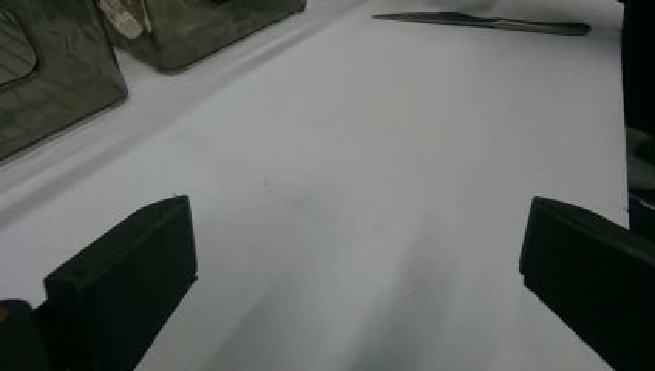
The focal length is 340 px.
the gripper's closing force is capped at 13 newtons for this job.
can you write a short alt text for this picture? a white tabletop seen between two dark gripper jaws, with a metal utensil at the far side and smoky see-through containers at the upper left.
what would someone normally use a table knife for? it's normally used for cutting or spreading food at a meal.
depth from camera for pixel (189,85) 202 millimeters
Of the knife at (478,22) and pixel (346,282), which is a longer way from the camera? the knife at (478,22)
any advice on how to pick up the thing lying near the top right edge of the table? grip it by the thicker rounded end on the right and keep clear of the thin pointed end.
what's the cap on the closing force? 13 newtons
